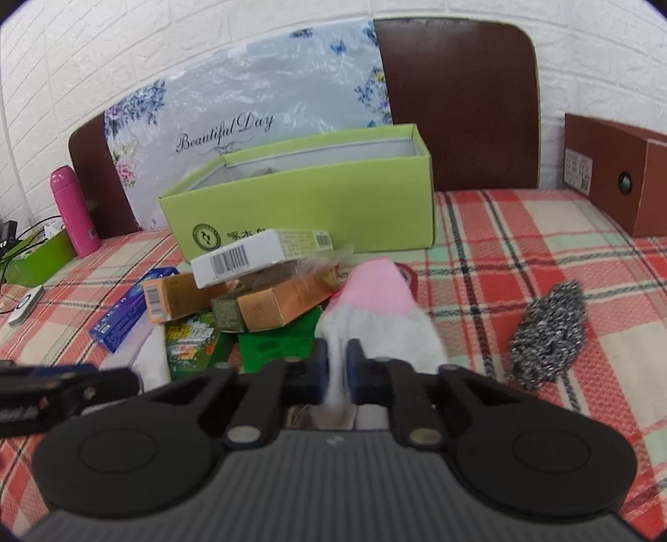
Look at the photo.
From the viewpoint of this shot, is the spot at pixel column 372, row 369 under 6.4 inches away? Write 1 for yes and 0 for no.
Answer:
1
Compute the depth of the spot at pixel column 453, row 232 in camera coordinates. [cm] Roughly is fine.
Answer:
About 29 centimeters.
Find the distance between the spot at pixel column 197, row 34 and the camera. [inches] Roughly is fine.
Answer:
Maybe 13 inches.
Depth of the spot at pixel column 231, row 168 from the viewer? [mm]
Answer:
Somewhere near 426 millimeters.
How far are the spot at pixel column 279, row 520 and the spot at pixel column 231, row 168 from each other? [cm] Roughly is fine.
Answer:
About 46 centimeters apart.
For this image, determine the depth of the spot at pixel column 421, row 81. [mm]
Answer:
Depth: 328 millimeters.
